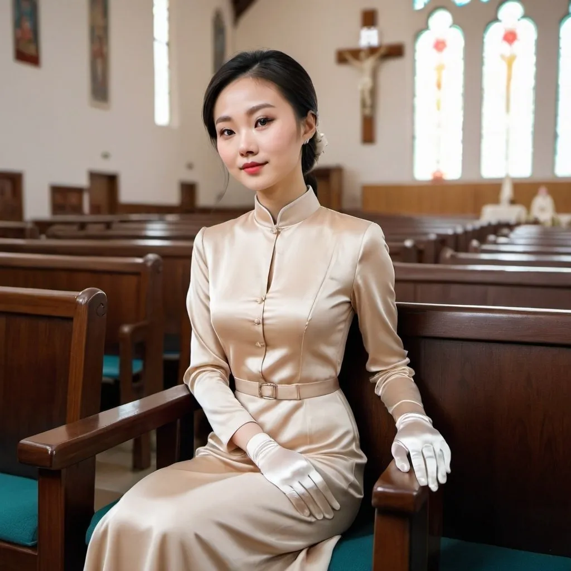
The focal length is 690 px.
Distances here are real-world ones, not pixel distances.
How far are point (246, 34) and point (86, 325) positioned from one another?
16456mm

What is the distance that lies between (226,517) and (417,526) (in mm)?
311

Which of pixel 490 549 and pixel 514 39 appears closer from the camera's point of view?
pixel 490 549

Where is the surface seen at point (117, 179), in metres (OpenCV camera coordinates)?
(-3.07, -1.93, 12.61)

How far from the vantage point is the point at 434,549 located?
126 centimetres

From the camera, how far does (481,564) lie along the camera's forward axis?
4.22 feet

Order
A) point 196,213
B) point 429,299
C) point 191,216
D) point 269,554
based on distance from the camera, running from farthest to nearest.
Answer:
1. point 196,213
2. point 191,216
3. point 429,299
4. point 269,554

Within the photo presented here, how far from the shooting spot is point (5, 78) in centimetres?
991

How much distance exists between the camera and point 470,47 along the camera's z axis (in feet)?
49.7

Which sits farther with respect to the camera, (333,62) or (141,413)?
(333,62)

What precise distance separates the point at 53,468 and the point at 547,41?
1573cm

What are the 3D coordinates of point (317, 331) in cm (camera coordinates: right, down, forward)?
(6, 9, 135)

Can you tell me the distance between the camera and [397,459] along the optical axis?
113 cm

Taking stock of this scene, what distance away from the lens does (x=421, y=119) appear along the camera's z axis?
51.4 feet

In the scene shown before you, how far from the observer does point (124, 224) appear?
7113 millimetres

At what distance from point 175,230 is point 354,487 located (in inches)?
162

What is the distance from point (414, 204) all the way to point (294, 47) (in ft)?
15.6

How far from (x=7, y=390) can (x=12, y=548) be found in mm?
428

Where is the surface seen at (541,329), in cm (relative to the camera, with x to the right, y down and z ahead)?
(50, 9, 135)

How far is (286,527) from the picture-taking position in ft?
3.93

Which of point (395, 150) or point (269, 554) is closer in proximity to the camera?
point (269, 554)

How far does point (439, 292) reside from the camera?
216cm

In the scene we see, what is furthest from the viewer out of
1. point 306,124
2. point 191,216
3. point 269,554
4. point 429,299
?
point 191,216
